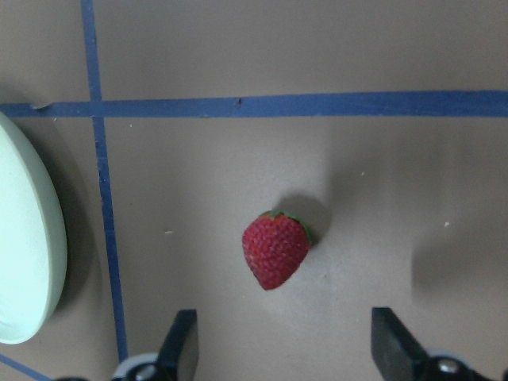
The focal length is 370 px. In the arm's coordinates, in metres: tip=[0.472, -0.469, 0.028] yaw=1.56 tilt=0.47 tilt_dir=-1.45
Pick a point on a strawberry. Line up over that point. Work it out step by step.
Strawberry: pixel (275, 241)
Going straight down, the gripper lands at: (307, 294)
Gap right in the picture ≈ -0.007 m
Gap up in the picture ≈ 0.034 m
Picture right, in the arm's axes = (cos(yaw), sin(yaw)) = (cos(1.56), sin(1.56)) = (0.011, 1.000)
Picture up, in the arm's axes = (-sin(yaw), cos(yaw)) = (-1.000, 0.011)
Move = gap right · picture right + gap up · picture up = -0.007 · (0.011, 1.000) + 0.034 · (-1.000, 0.011) = (-0.034, -0.007) m
Target = tip + move = (0.472, -0.469) + (-0.034, -0.007) = (0.438, -0.476) m
Length of the move = √((-0.034)² + (-0.007)²) = 0.035 m
Lined up already (within 0.02 m)? 0.035 ≥ 0.02, so no
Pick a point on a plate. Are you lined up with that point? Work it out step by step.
Plate: pixel (32, 228)
Going straight down, the gripper lands at: (307, 294)
Gap right in the picture ≈ -0.204 m
Gap up in the picture ≈ 0.019 m
Picture right, in the arm's axes = (cos(yaw), sin(yaw)) = (cos(1.56), sin(1.56)) = (0.011, 1.000)
Picture up, in the arm's axes = (-sin(yaw), cos(yaw)) = (-1.000, 0.011)
Move = gap right · picture right + gap up · picture up = -0.204 · (0.011, 1.000) + 0.019 · (-1.000, 0.011) = (-0.021, -0.204) m
Target = tip + move = (0.472, -0.469) + (-0.021, -0.204) = (0.451, -0.673) m
Length of the move = √((-0.021)² + (-0.204)²) = 0.205 m
Lined up (within 0.02 m)? 0.205 ≥ 0.02, so no
